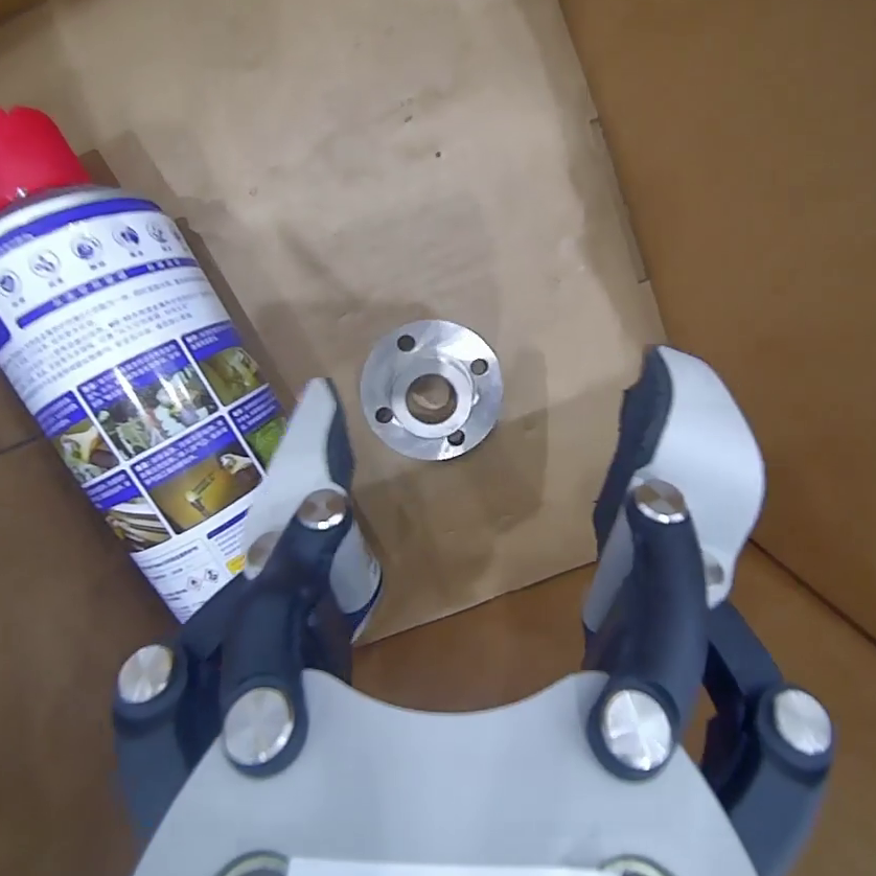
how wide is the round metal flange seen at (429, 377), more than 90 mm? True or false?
false
